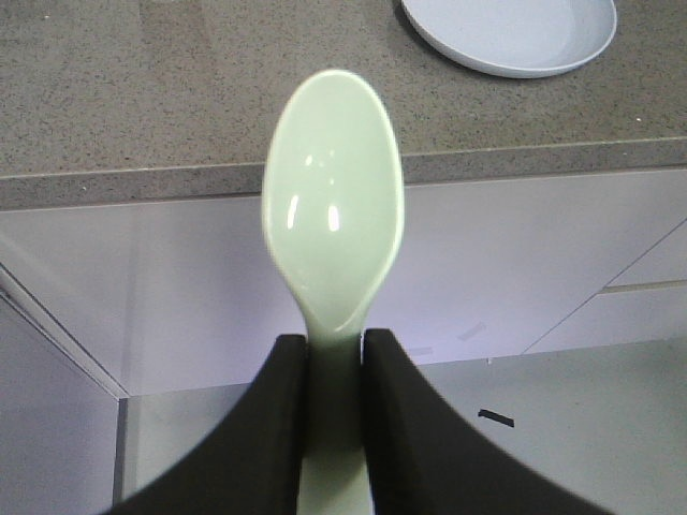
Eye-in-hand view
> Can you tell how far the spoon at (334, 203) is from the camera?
Approximately 124 mm.
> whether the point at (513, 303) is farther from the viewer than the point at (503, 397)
No.
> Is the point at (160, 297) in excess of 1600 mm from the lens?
No.
